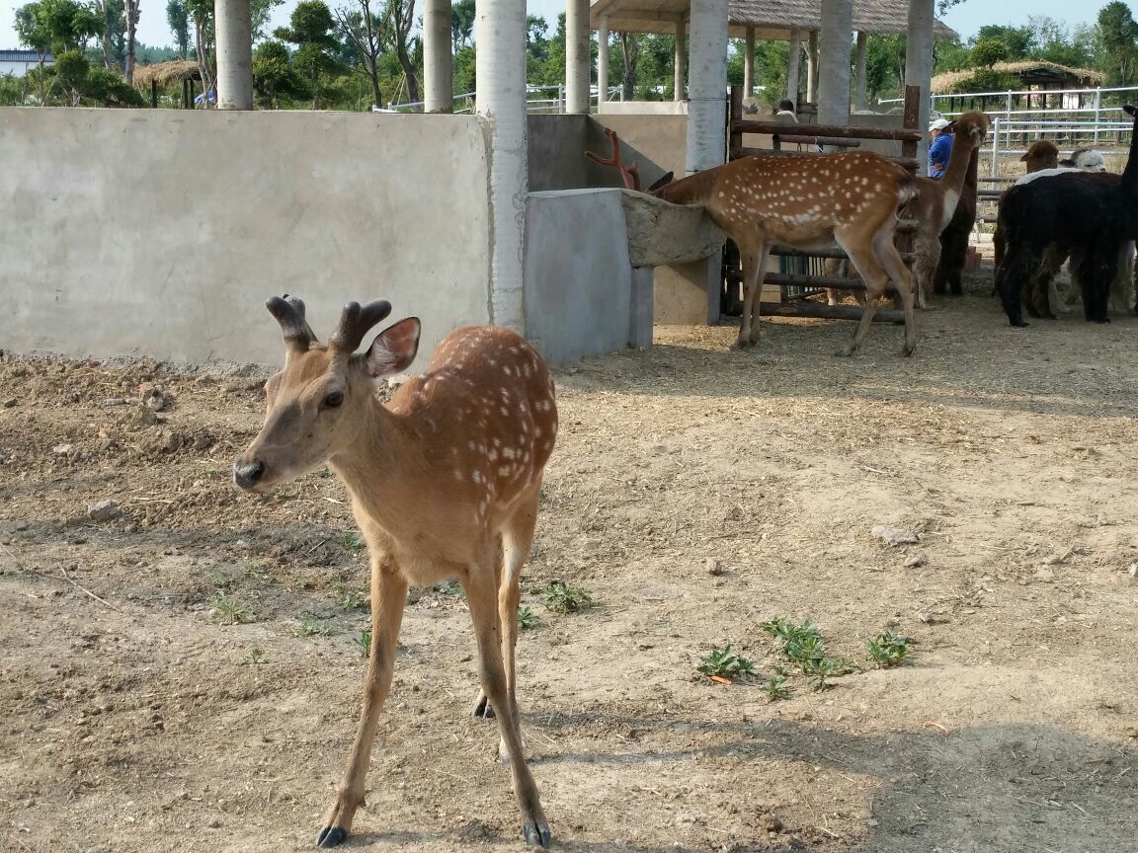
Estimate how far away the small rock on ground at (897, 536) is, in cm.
661.7
